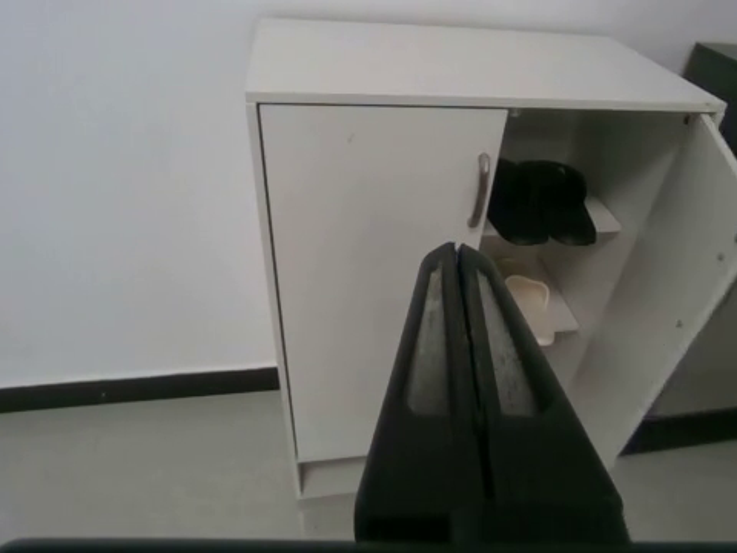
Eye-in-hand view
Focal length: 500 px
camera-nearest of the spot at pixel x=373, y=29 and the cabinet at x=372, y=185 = The cabinet at x=372, y=185
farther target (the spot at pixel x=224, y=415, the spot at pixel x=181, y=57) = The spot at pixel x=224, y=415
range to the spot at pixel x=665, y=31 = 66.3cm
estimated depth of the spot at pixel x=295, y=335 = 58.1cm
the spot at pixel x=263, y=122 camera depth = 41.8cm
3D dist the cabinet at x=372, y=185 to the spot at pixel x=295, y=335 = 20.7cm
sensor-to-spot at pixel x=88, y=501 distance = 85.6cm
